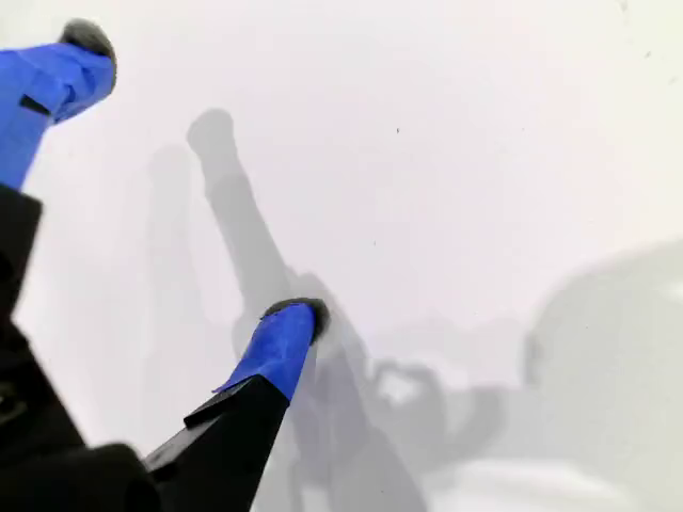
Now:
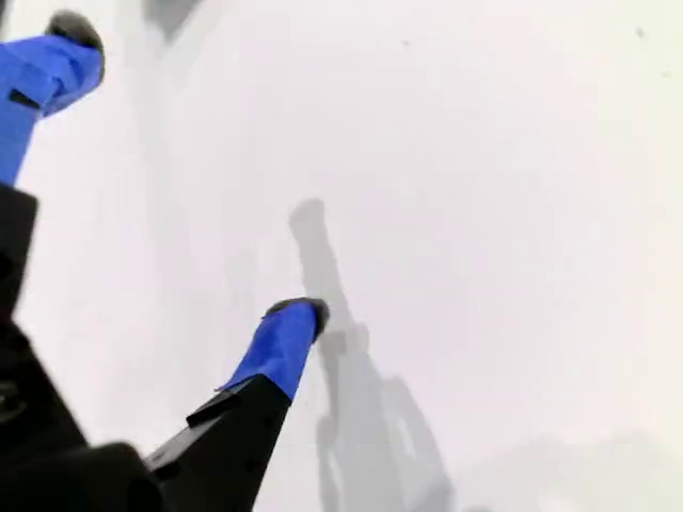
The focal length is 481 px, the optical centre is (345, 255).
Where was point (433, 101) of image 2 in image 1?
[390, 64]
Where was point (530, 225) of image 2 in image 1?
[506, 204]
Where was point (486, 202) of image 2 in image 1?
[458, 180]
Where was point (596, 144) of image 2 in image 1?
[571, 120]
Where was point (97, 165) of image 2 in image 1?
out of view
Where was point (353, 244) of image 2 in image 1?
[313, 225]
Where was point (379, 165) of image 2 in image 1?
[333, 138]
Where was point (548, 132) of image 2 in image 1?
[521, 106]
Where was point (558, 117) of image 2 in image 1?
[532, 89]
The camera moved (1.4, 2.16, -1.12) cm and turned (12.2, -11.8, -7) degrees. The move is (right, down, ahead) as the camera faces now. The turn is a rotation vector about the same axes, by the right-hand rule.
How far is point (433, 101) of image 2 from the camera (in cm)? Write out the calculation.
In image 1: (390, 64)
Lens distortion: small
Corrected for the turn = (390, 64) rotated by (-12.2, 11.8, 7) degrees = (505, 182)
Disparity in y = 182 − 101 = 81 px
Pixels from centre = 182 − 255 = -73 px
Depth = (focal length × move down − pixels from centre × move ahead) ÷ disparity = (481 × 2.16 − (-73) × (-1.12)) ÷ 81 = (1038.96 − 81.76) ÷ 81 = 957.2 ÷ 81 = 11.8 cm
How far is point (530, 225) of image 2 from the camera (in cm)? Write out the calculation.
In image 1: (506, 204)
Lens distortion: small
Corrected for the turn = (506, 204) rotated by (-12.2, 11.8, 7) degrees = (626, 336)
Disparity in y = 336 − 225 = 111 px
Pixels from centre = 336 − 255 = 81 px
Depth = (focal length × move down − pixels from centre × move ahead) ÷ disparity = (481 × 2.16 − 81 × (-1.12)) ÷ 111 = (1038.96 − (-90.72)) ÷ 111 = 1129.68 ÷ 111 = 10.2 cm
